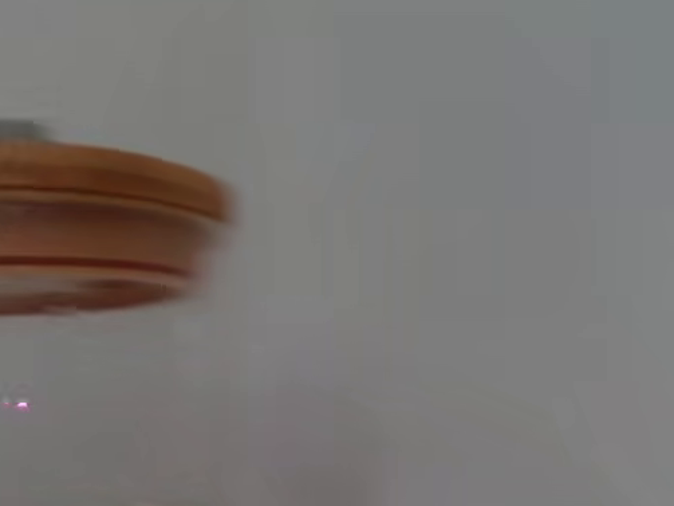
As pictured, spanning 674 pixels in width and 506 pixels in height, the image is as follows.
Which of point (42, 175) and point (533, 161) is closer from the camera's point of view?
point (42, 175)

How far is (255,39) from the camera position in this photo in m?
0.340

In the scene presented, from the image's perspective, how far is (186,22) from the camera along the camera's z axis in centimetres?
34.2

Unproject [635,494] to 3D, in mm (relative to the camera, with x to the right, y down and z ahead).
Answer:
(113, 91, 305)

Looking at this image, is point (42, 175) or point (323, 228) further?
point (323, 228)

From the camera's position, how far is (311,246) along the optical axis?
322 millimetres

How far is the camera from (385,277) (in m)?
0.320

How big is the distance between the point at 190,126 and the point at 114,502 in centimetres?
14.9

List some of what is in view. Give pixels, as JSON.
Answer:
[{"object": "glass jar", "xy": [51, 487]}]

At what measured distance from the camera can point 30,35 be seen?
1.114 feet

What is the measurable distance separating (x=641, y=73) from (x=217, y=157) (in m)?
0.169

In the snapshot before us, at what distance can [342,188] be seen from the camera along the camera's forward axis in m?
0.327

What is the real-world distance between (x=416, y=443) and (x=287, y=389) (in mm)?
53

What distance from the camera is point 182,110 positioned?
33.3 cm

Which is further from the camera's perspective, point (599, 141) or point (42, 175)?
point (599, 141)

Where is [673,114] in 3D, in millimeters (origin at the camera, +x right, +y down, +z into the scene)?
(130, -53, 317)

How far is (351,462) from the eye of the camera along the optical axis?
0.307 meters

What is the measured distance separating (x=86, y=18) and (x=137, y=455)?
17.9 centimetres
